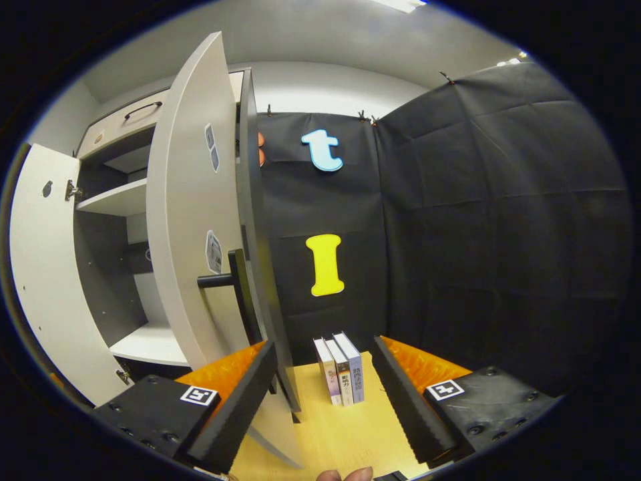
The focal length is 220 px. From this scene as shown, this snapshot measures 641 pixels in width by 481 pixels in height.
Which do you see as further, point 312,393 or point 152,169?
point 312,393

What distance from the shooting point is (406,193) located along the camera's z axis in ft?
2.92

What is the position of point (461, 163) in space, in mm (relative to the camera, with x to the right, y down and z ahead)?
(509, -320, 606)

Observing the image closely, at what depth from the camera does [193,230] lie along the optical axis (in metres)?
0.13

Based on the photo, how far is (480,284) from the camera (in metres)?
0.57

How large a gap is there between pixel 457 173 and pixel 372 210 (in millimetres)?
483

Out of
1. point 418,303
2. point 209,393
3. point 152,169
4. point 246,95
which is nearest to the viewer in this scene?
point 209,393

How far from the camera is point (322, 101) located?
3.536ft

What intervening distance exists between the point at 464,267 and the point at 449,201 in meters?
0.28

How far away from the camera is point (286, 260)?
944mm

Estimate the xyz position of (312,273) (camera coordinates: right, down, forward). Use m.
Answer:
(-0.038, 0.173, 0.974)

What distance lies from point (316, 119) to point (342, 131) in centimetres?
16.7

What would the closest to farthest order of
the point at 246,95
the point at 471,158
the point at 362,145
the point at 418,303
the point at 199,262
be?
the point at 199,262
the point at 246,95
the point at 471,158
the point at 418,303
the point at 362,145

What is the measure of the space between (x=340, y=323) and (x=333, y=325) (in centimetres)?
4.0

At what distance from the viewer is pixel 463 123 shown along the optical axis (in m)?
0.54

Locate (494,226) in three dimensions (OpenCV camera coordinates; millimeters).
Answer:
(562, -55, 521)

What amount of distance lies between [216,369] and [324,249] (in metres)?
0.90

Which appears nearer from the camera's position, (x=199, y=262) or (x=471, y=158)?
(x=199, y=262)

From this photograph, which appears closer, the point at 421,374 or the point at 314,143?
the point at 421,374

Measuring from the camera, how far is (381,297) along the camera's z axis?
104.2 centimetres

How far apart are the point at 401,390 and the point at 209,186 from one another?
9.09 inches

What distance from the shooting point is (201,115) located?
14.3 centimetres

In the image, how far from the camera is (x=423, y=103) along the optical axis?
68.8cm
